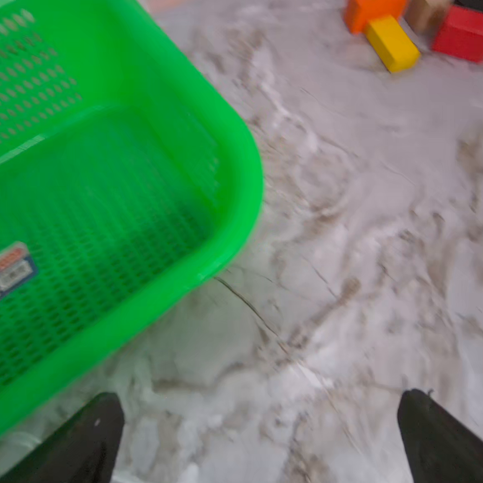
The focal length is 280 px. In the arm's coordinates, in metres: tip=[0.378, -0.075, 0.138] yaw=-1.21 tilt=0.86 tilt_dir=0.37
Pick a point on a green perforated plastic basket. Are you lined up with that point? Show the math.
Green perforated plastic basket: pixel (51, 134)
Going straight down, the gripper lands at: (264, 384)
Gap right in the image ≈ -0.201 m
Gap up in the image ≈ 0.203 m
Image right, in the arm's axes = (cos(yaw), sin(yaw)) = (cos(-1.21), sin(-1.21)) = (0.353, -0.936)
Image up, in the arm's axes = (-sin(yaw), cos(yaw)) = (0.936, 0.353)
Move = gap right * image right + gap up * image up = -0.201 * (0.353, -0.936) + 0.203 * (0.936, 0.353) = (0.119, 0.260) m
Goal = tip + move = (0.378, -0.075) + (0.119, 0.260) = (0.497, 0.185) m
Length of the move = sqrt(0.119^2 + 0.260^2) = 0.286 m
Lined up (within 0.02 m)? 0.286 >= 0.02, so no
